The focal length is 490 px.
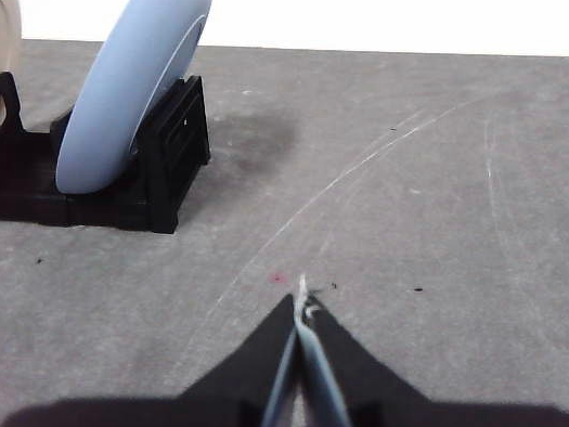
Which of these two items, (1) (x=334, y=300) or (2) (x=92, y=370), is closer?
(2) (x=92, y=370)

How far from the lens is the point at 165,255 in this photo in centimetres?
33.6

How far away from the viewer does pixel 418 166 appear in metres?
0.442

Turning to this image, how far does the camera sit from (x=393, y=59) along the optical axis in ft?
2.324

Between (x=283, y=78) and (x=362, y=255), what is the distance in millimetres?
367

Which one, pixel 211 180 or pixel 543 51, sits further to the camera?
pixel 543 51

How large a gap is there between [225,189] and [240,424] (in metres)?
0.361

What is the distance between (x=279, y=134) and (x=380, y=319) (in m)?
0.263

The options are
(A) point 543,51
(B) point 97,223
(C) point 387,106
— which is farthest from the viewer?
(A) point 543,51

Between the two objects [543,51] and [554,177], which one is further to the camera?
[543,51]

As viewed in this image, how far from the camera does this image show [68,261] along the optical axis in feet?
1.084

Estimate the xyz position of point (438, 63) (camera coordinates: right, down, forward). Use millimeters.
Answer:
(221, -215, 695)

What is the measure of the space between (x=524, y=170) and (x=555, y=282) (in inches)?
6.01

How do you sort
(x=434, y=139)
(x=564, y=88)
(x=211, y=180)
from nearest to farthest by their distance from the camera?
(x=211, y=180), (x=434, y=139), (x=564, y=88)

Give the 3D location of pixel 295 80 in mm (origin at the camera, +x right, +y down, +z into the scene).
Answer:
(14, -171, 628)

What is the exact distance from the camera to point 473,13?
701 millimetres

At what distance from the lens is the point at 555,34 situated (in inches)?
27.66

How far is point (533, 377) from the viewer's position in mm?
252

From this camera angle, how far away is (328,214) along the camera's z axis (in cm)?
37.8

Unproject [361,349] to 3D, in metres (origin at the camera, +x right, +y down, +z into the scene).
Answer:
(0.015, 0.027, 0.098)

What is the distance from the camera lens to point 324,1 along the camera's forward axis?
0.713 meters

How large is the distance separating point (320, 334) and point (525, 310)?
235 millimetres

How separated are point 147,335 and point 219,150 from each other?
0.233 meters
